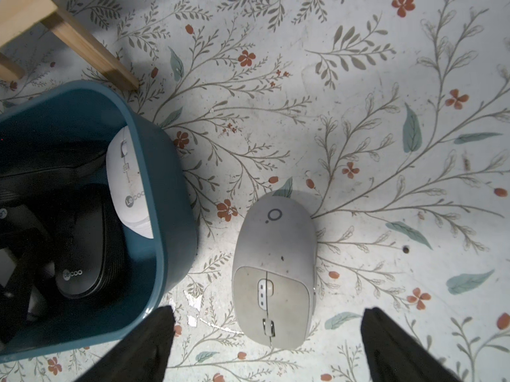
In this picture, the white mouse seen at 128,177 is left of the gripper or right? Answer: In the photo, the white mouse seen at 128,177 is found to the left of the gripper.
How far away from the fingertips is the loose mouse seen at 274,269? Answer: The Euclidean distance from the gripper fingertips to the loose mouse seen at 274,269 is 0.05 metres.
Up or down in the image to point at the white mouse seen at 128,177? Answer: The gripper, to aim squarely at the white mouse seen at 128,177, must move in the image up.
